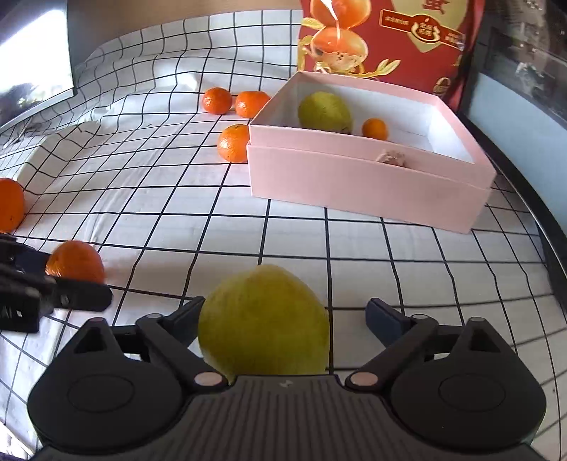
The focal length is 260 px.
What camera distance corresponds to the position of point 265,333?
0.089 metres

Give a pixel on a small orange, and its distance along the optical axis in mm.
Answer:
(375, 128), 275 mm

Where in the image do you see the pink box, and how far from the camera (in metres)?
[369, 177], 0.187 metres

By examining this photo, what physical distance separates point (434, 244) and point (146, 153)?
33.6 cm

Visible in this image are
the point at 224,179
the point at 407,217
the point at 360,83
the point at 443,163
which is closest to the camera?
the point at 443,163

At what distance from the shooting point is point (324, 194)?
0.684 ft

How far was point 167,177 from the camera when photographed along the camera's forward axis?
9.97 inches

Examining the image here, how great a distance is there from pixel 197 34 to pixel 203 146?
0.870 ft

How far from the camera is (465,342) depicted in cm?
6.2

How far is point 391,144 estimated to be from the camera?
0.543 ft

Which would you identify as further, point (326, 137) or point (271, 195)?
point (271, 195)

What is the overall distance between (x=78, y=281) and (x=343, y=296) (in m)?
0.164

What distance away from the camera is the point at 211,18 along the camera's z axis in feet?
1.059

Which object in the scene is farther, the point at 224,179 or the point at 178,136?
the point at 178,136

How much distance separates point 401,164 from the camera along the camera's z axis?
0.173 meters

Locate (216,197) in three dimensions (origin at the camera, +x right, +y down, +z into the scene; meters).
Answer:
(-0.063, -0.038, 0.229)

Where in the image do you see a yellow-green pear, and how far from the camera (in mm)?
(264, 323), 89 mm

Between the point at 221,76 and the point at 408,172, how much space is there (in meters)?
0.337

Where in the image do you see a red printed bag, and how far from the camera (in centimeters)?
[386,39], 25.0 centimeters

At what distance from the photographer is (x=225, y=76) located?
35.6cm

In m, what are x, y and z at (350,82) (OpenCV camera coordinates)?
(0.084, -0.207, 0.297)
